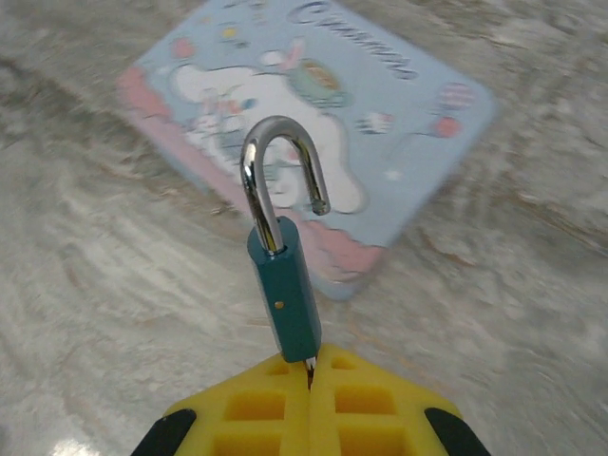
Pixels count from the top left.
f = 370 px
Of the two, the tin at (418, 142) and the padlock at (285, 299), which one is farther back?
tin
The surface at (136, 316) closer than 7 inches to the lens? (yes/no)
no
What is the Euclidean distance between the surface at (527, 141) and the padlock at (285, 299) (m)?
0.256
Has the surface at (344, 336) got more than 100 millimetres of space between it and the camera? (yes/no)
yes
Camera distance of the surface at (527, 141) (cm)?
26.0
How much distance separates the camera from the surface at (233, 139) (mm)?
188
